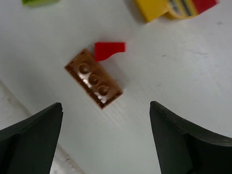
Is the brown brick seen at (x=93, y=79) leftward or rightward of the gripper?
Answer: left
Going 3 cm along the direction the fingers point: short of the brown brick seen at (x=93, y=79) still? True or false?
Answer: true
